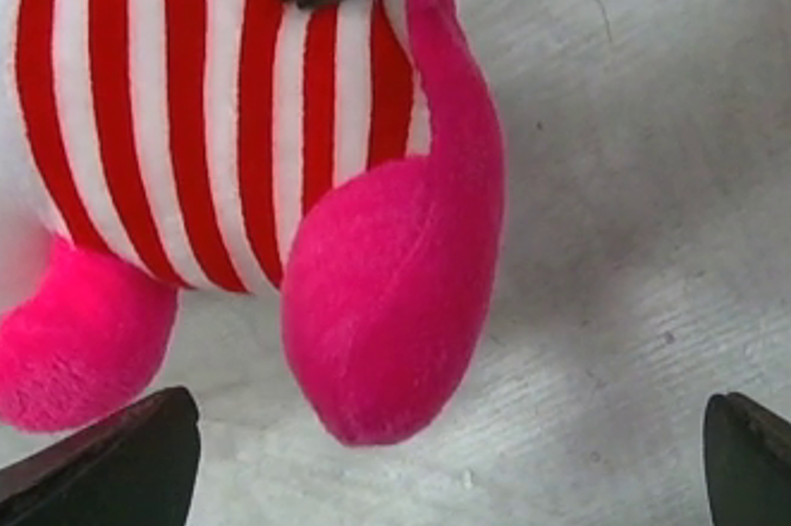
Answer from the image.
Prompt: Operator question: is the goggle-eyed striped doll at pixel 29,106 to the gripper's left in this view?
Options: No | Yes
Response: Yes

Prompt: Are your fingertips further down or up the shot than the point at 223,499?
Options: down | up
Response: up

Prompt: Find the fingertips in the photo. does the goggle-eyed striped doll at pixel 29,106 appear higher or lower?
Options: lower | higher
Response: higher

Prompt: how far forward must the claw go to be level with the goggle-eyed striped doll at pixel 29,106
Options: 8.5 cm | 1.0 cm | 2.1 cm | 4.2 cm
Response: 4.2 cm

